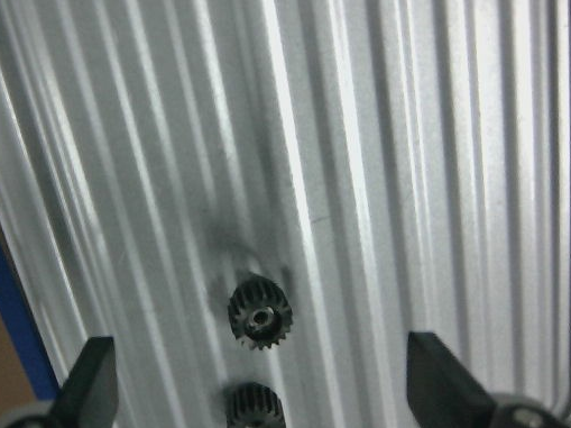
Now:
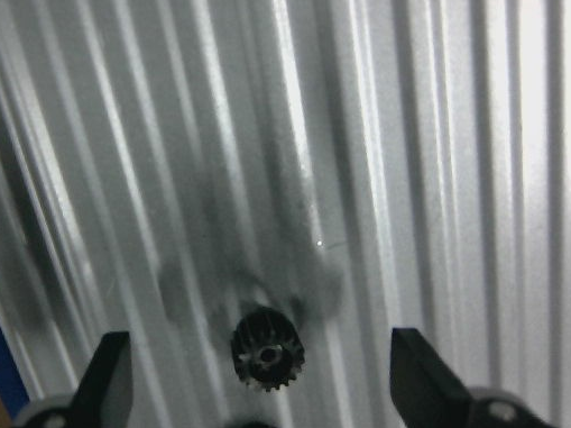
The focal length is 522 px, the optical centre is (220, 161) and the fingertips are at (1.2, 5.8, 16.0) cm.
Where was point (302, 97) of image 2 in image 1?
[289, 87]
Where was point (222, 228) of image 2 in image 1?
[220, 204]
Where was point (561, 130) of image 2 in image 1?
[515, 116]
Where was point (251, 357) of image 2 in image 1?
[246, 318]
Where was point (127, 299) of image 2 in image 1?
[135, 268]
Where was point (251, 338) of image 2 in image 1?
[245, 301]
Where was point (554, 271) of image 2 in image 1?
[513, 242]
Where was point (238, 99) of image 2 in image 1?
[233, 89]
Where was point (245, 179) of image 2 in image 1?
[239, 160]
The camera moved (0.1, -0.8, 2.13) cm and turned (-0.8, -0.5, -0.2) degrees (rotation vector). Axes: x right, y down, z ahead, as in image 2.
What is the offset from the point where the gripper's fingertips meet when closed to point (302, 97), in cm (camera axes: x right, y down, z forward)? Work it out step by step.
In image 1: (289, 87)
Lens distortion: small
Without the rotation = (289, 87) rotated by (0.8, 0.5, 0.2) degrees = (294, 80)
Disparity in y = 80 - 97 = -17 px
Pixels from centre = 80 - 161 = -81 px
Depth = (focal length * move down - pixels from centre * move ahead) / disparity = (522 * (-0.8) - (-81) * 2.13) / (-17) = (-417.6 - (-172.53)) / (-17) = -245.07 / (-17) = 14.4 cm
Right of the camera = (x - centre x) * depth / focal length = (302 - 220) * 14.4 / 522 = 2.3 cm
Down from the camera = (y - centre y) * depth / focal length = (97 - 161) * 14.4 / 522 = -1.8 cm
From the fingertips = (right, down, depth) - fingertips = (2.3, -1.8, 14.4) - (1.2, 5.8, 16.0) = (1.1, -7.6, -1.6) cm
Would the fingertips close on that exact spot? no
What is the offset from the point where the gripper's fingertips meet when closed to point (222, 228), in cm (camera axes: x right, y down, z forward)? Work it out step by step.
In image 1: (220, 204)
Lens distortion: small
Without the rotation = (220, 204) rotated by (0.8, 0.5, 0.2) degrees = (224, 197)
Disparity in y = 197 - 228 = -31 px
Pixels from centre = 197 - 161 = 36 px
Depth = (focal length * move down - pixels from centre * move ahead) / disparity = (522 * (-0.8) - 36 * 2.13) / (-31) = (-417.6 - 76.68) / (-31) = -494.28 / (-31) = 15.9 cm
Right of the camera = (x - centre x) * depth / focal length = (222 - 220) * 15.9 / 522 = 0.1 cm
Down from the camera = (y - centre y) * depth / focal length = (228 - 161) * 15.9 / 522 = 2.0 cm
From the fingertips = (right, down, depth) - fingertips = (0.1, 2.0, 15.9) - (1.2, 5.8, 16.0) = (-1.1, -3.8, -0.1) cm
Would the fingertips close on that exact spot? no
